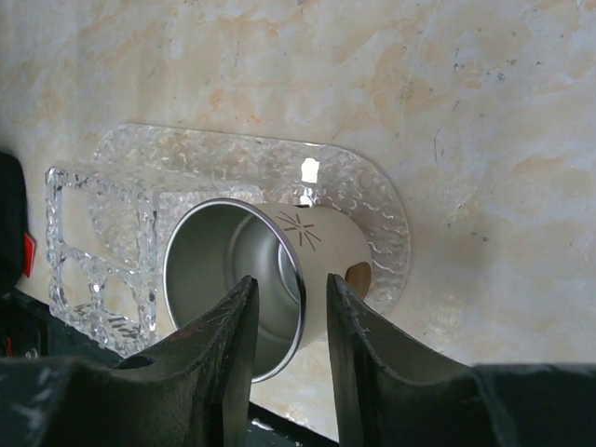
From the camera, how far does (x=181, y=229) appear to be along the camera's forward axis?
0.182 m

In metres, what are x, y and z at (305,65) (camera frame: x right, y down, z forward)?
(0.005, -0.093, 0.238)

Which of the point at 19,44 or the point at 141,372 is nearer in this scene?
the point at 141,372

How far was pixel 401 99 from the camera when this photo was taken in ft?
0.687

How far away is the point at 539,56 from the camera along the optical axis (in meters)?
0.175

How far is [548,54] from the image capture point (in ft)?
0.568

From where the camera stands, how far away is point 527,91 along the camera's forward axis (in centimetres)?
17.9

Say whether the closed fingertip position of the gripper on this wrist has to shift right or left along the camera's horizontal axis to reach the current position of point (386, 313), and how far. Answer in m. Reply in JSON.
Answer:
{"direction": "right", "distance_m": 0.051}

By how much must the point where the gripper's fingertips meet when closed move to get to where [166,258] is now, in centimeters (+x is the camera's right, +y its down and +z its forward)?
(-5.9, -0.5, 3.9)

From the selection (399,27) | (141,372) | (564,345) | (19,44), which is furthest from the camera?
(19,44)

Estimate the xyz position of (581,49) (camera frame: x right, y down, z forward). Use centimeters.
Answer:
(12.0, -7.3, 16.7)

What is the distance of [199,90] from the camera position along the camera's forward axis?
0.939 feet

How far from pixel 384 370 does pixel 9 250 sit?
510 mm

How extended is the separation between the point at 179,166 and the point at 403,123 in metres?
0.171

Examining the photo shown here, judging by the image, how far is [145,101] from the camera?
0.318m

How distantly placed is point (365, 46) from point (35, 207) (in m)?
0.387

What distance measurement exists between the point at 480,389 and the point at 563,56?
0.191m

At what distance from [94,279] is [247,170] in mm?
113

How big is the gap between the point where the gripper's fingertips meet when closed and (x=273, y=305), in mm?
78

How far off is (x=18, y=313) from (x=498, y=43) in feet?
1.727

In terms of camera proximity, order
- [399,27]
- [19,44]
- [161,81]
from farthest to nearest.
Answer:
[19,44]
[161,81]
[399,27]

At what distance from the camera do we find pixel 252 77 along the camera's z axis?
260mm

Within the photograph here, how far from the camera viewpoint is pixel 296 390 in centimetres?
26.1

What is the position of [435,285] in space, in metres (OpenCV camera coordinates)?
(0.071, 0.032, 0.207)

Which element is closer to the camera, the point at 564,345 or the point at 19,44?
the point at 564,345

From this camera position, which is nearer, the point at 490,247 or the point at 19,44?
the point at 490,247

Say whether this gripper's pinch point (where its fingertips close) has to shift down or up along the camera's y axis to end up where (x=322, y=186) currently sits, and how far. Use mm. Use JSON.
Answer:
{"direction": "up", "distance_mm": 43}
